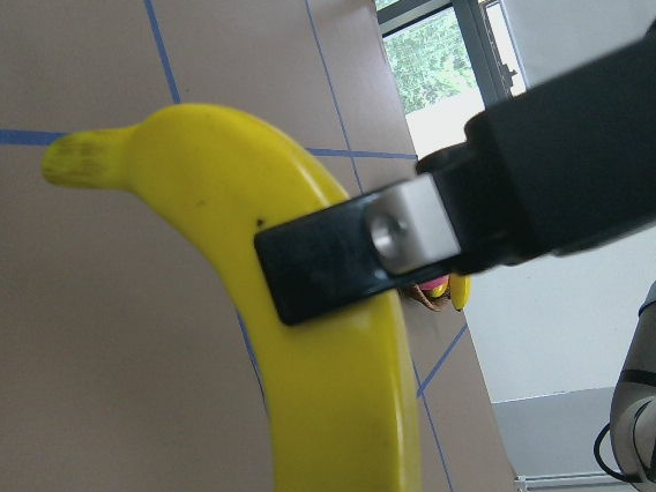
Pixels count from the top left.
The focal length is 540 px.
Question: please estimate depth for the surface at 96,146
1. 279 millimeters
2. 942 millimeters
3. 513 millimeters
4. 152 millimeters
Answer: 4

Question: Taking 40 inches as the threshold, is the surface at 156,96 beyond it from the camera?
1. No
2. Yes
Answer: 1

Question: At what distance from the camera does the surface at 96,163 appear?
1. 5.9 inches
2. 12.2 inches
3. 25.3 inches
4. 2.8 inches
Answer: 1

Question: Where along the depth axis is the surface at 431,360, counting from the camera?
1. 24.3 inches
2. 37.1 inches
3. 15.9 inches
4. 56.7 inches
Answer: 2

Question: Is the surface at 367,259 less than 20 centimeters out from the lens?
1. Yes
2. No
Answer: 1

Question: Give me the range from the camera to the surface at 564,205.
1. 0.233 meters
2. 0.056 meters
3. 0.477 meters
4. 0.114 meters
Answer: 4

